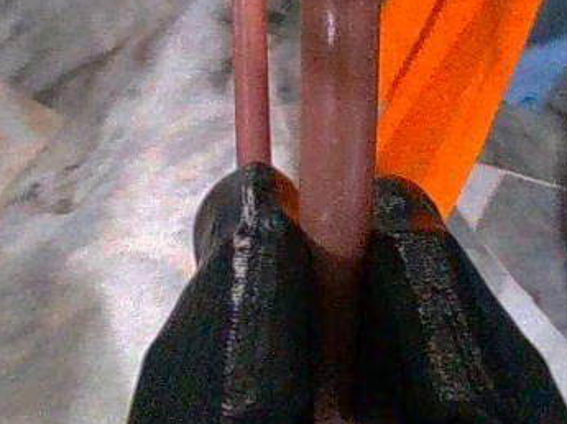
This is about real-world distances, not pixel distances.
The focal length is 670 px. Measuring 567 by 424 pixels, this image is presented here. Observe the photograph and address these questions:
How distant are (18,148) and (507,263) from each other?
2.074 feet

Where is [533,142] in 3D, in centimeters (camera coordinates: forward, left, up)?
(91.2, -34.0, 9.6)

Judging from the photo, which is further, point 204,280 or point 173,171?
point 173,171

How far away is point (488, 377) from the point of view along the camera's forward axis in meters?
0.063

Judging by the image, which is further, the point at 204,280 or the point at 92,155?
the point at 92,155

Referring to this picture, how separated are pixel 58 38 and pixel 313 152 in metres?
0.920

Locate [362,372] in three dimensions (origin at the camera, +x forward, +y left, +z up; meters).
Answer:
(0.079, -0.009, -0.019)

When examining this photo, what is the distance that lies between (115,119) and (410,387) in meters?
0.845

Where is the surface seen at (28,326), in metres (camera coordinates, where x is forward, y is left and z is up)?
(0.756, 0.290, -0.130)

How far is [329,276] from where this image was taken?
80 mm

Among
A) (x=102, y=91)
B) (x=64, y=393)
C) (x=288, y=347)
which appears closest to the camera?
(x=288, y=347)

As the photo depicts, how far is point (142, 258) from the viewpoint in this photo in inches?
31.28

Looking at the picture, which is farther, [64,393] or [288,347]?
[64,393]

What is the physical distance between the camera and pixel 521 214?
868 mm

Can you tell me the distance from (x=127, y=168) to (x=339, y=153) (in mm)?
790

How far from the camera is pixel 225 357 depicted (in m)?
0.061

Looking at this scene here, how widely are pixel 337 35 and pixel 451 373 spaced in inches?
1.46

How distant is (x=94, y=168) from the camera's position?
0.835m

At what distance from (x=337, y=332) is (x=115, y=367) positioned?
27.91 inches

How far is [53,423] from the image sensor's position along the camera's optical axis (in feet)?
2.360

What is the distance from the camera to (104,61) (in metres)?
0.897

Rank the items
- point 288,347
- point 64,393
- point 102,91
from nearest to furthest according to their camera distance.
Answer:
point 288,347 < point 64,393 < point 102,91

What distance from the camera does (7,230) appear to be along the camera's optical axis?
79.8 cm
